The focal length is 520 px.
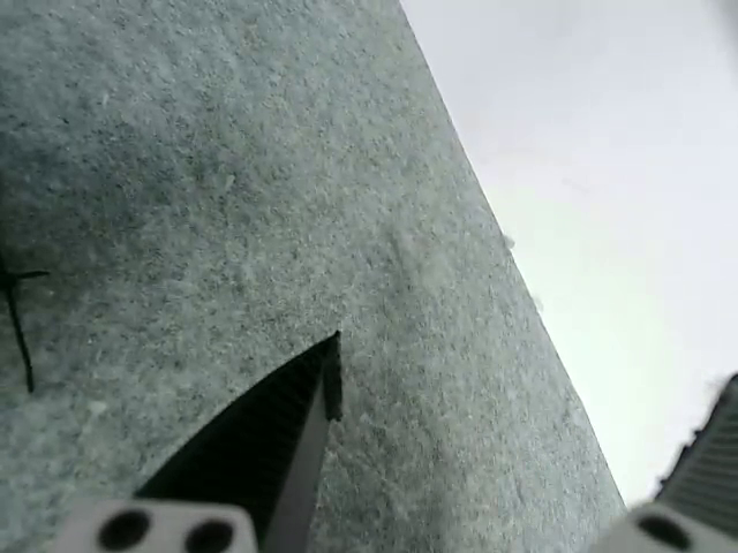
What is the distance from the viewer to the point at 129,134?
0.21 meters

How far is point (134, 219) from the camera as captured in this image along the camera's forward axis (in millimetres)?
196

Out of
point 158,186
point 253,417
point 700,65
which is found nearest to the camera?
point 253,417

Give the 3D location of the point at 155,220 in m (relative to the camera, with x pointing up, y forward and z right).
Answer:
(0.022, 0.203, -0.083)

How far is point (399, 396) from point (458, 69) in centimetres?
30.3

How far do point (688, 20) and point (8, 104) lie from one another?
41.0 centimetres

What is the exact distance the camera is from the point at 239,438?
0.10 m

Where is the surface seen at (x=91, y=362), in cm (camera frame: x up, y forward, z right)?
(-2.8, 16.9, -8.9)

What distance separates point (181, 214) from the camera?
8.41 inches

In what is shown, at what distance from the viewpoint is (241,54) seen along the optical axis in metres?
0.28

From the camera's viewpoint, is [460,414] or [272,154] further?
[460,414]

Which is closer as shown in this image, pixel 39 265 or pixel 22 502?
pixel 22 502

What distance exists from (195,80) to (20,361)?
5.89 inches

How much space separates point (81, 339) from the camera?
0.17 meters

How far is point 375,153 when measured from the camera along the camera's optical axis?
34.9 centimetres

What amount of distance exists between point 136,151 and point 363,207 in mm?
142

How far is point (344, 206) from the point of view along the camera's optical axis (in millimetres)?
303

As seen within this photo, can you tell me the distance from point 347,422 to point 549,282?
291 millimetres

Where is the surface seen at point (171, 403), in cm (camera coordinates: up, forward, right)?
(-4.5, 18.4, -7.0)

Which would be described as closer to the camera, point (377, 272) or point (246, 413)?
point (246, 413)

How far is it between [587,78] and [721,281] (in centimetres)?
18.8

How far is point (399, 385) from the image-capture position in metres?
0.29

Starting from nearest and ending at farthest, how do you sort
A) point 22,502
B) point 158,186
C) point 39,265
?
point 22,502 → point 39,265 → point 158,186
